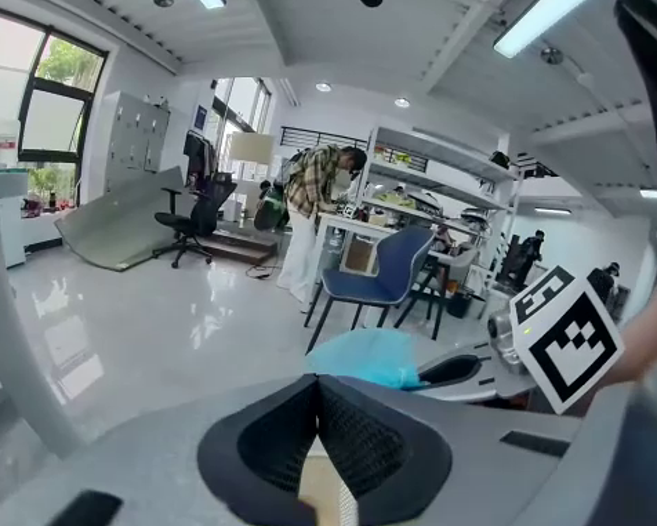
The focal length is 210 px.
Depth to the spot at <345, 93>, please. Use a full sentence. From where the picture was taken, the spot at <345, 93> is about 5717 mm away.
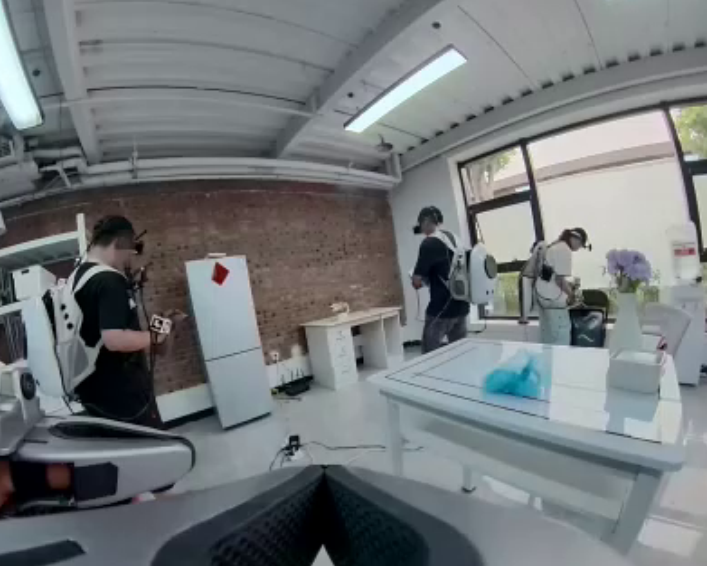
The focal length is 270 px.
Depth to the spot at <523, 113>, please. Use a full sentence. From where the picture was taken, the spot at <523, 113> is about 2638 mm away.
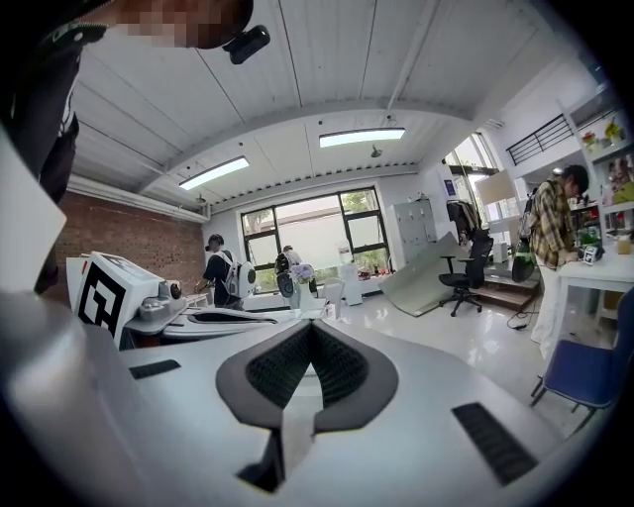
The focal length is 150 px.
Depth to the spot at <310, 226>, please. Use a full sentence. From where the picture was taken, the spot at <310, 226> is about 3675 mm away.
